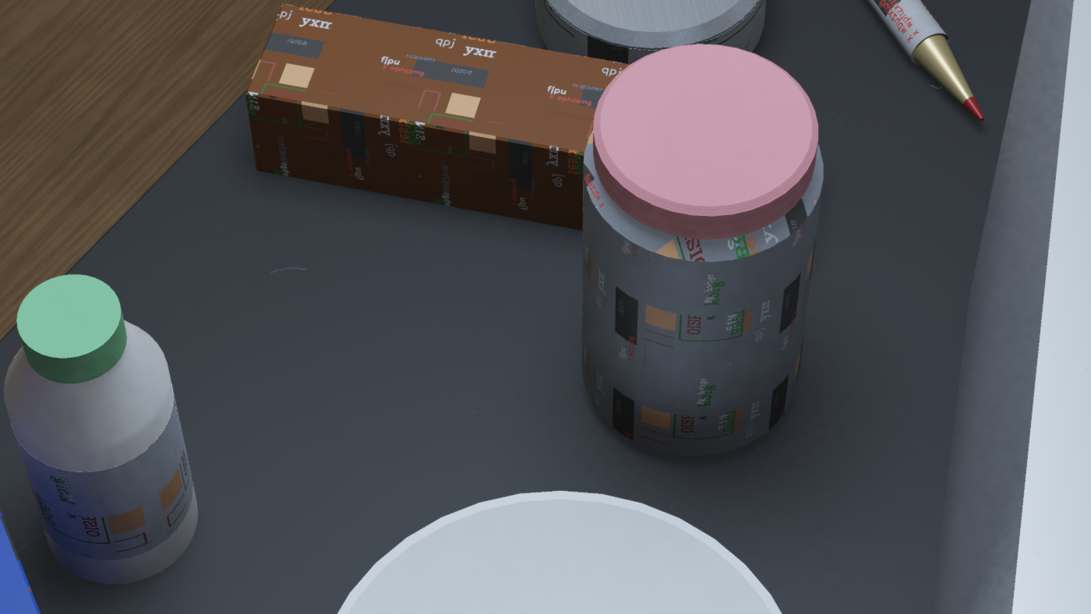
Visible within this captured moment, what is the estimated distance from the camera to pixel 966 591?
64.6 cm

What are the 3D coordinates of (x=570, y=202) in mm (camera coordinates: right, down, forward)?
(9, -36, 902)

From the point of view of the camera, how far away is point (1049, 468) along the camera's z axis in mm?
507

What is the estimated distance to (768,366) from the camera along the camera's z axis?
824 mm

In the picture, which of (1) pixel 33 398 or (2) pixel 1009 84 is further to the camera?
(2) pixel 1009 84

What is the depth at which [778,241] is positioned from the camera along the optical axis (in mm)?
771

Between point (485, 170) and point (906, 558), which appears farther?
point (485, 170)

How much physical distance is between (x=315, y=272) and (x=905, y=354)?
0.204m

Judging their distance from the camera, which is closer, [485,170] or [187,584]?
[187,584]

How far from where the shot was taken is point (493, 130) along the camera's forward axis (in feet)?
2.905

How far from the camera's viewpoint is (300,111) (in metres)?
0.897

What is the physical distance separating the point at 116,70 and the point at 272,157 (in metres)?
0.965

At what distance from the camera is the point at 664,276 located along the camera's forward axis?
2.546 feet

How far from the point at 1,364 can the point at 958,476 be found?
1.069 ft

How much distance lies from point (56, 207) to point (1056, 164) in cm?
130.5

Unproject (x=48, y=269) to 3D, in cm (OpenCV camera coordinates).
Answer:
(-33.3, -2.5, 175.1)

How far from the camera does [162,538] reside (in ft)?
2.693
